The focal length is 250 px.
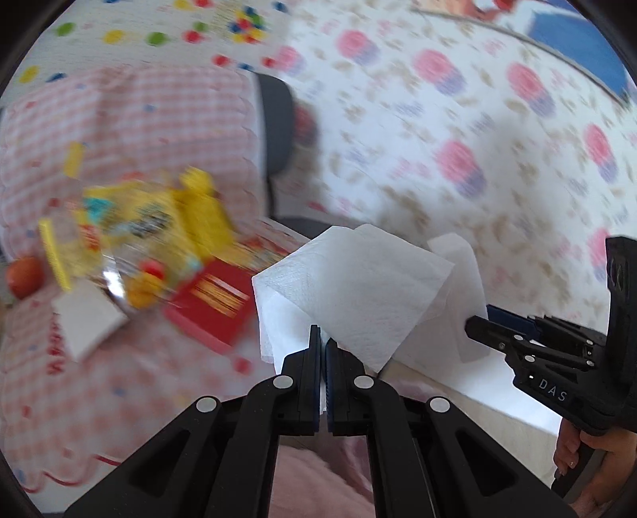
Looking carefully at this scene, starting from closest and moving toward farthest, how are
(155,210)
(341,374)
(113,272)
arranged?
1. (341,374)
2. (113,272)
3. (155,210)

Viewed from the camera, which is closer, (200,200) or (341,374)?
(341,374)

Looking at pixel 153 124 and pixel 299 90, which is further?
pixel 299 90

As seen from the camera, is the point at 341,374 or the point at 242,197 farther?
the point at 242,197

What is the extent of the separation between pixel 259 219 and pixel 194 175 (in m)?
0.24

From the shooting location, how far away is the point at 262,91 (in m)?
0.43

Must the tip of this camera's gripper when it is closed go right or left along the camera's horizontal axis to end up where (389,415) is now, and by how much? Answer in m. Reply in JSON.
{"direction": "right", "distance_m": 0.020}

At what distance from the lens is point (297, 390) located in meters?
0.08

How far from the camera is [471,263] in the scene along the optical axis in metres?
0.16

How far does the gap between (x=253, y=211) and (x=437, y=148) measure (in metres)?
0.48

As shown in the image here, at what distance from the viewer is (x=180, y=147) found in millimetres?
345

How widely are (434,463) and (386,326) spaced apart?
2.91 inches

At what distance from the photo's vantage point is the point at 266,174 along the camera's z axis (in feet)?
1.67

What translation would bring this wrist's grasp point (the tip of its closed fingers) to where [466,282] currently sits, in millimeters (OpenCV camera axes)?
(110, -27, 32)

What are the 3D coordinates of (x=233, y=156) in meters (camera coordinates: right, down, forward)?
(-0.177, -0.233, 0.434)

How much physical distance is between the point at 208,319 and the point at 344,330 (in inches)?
5.87

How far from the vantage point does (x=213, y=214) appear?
0.931ft

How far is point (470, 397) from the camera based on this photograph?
70.3 cm

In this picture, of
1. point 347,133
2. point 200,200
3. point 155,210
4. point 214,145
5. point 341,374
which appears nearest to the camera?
point 341,374

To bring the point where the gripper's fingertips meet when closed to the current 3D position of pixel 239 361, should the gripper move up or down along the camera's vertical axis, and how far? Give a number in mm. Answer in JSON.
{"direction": "down", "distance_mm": 45}

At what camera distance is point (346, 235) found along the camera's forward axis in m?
0.14

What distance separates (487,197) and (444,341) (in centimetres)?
46.1

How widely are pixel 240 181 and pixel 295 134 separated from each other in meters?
0.18

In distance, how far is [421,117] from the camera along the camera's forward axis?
0.50m

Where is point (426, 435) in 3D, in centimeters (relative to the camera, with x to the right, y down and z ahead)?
(3.3, 5.1, 5.9)

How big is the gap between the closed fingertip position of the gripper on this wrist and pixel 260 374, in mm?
106

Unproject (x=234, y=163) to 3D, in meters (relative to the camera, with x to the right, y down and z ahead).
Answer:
(-0.175, -0.222, 0.443)
